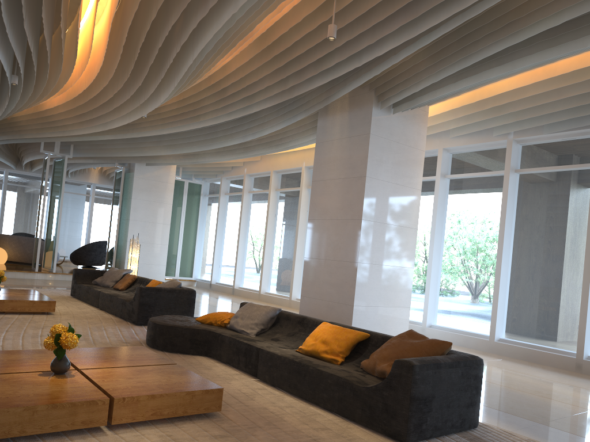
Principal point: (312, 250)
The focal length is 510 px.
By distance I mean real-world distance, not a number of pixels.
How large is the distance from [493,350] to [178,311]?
503cm

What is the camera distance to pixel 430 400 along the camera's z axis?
361cm

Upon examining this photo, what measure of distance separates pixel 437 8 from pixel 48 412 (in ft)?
14.8

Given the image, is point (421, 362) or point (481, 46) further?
point (481, 46)

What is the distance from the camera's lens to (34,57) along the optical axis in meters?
7.41

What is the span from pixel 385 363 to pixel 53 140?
450 inches

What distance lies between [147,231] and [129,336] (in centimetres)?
909

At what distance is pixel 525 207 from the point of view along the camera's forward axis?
8.26 meters

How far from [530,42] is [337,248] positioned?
12.2 ft

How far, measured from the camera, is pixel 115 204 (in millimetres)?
15367

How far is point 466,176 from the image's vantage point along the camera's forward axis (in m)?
9.10

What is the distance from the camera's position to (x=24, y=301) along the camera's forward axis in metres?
7.48

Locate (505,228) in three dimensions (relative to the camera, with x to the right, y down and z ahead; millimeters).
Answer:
(3129, -362, 8289)

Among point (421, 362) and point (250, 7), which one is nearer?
point (421, 362)

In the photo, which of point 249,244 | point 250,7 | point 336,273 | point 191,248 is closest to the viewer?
point 250,7

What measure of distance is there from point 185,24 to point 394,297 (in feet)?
15.6

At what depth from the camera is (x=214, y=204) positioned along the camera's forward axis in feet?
54.1

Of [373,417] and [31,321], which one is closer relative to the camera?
[373,417]

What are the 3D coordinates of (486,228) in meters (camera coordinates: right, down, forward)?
(2.98, -0.38, 8.79)

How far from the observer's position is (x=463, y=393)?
387 cm

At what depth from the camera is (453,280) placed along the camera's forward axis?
30.2ft

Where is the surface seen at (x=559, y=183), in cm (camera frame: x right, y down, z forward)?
(380, -103, 788)

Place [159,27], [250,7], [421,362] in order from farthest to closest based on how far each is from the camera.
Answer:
1. [159,27]
2. [250,7]
3. [421,362]
